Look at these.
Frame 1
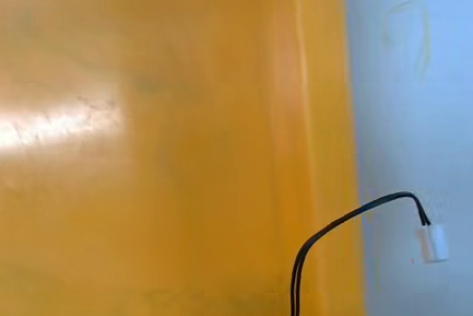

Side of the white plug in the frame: right.
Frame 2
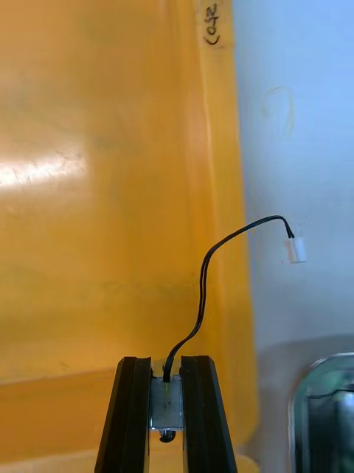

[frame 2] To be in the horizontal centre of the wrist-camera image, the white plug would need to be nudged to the left.
